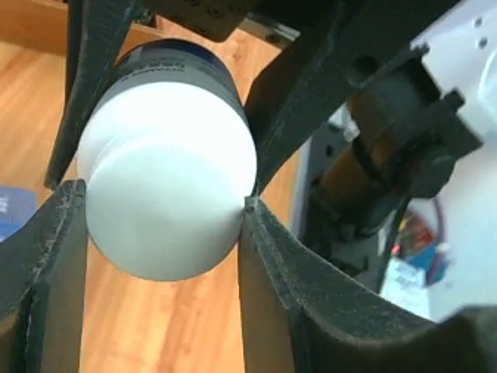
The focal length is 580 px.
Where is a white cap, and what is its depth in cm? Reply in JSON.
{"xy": [164, 149], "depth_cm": 13.2}
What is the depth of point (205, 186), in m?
0.134
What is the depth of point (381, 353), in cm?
4.3
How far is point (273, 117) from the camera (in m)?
0.177
